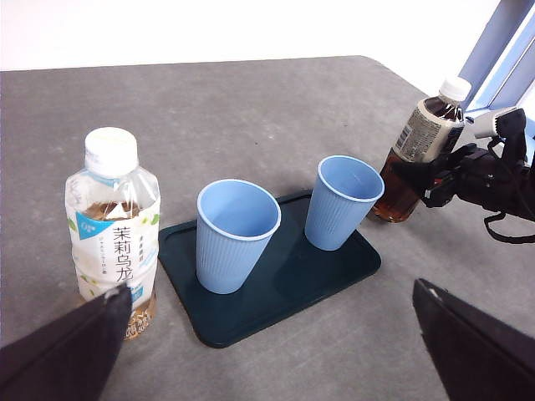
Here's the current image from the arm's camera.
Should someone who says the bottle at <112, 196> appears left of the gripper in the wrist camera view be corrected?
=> No.
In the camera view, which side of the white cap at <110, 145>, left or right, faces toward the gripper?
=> Right.
